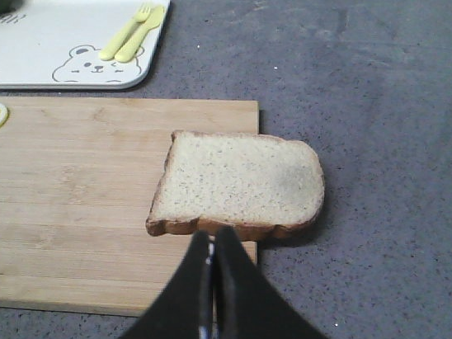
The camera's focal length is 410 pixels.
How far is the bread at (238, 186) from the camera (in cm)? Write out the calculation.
Physical size: about 13.7 cm
Opposite edges: (159, 182), (324, 191)
Size in the image = sqrt((324 - 159)^2 + (191 - 182)^2) = 165 px
Distance from the camera = focal length * physical size / size in the image = 410 * 13.7 / 165 = 34.0 cm
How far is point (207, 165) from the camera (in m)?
0.357
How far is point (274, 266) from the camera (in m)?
0.320
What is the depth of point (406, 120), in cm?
43.4
